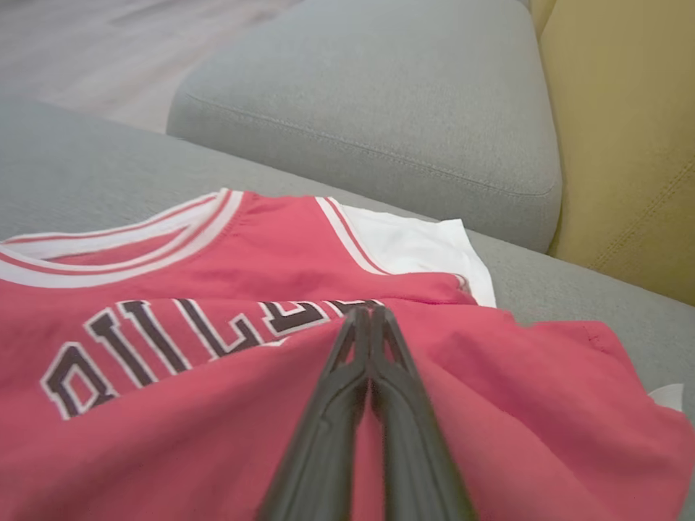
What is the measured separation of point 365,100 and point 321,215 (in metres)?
0.27

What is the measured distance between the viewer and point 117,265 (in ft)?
0.70

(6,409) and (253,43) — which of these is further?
(253,43)

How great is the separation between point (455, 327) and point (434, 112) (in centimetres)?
39.2

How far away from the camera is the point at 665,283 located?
0.37m

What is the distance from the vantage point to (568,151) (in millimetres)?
538

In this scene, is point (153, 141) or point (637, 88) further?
point (637, 88)

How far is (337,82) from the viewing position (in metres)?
0.49

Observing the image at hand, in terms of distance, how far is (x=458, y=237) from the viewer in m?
0.29

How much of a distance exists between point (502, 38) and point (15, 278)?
914 millimetres

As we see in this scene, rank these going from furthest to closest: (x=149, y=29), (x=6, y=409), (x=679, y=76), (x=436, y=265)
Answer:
(x=149, y=29) > (x=679, y=76) > (x=436, y=265) > (x=6, y=409)

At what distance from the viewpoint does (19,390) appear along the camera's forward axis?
0.15m

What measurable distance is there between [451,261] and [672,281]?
299 mm

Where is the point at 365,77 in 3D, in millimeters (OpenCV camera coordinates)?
(25, -253, 510)

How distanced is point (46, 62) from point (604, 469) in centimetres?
169.0

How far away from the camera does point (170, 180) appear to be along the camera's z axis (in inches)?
11.64

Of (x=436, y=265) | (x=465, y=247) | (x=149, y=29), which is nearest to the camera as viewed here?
(x=436, y=265)

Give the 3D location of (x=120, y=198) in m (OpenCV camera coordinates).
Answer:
(-0.166, -0.045, 0.270)

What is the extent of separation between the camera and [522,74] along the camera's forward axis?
2.152ft

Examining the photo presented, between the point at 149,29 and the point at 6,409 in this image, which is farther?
the point at 149,29

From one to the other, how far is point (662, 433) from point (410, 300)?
0.426 ft

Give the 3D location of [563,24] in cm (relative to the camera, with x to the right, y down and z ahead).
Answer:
(52.5, -57.6, 86.5)

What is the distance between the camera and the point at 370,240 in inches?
10.48
